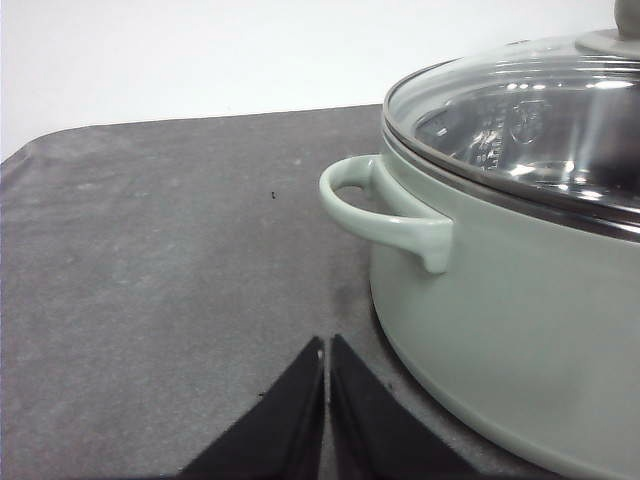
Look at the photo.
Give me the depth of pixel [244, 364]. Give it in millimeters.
~282 mm
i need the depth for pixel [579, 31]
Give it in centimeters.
~71.5 cm
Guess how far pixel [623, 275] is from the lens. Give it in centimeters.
~13.9 cm
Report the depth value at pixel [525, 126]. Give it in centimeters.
~32.0 cm
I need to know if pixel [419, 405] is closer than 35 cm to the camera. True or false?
True
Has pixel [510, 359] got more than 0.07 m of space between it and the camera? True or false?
True
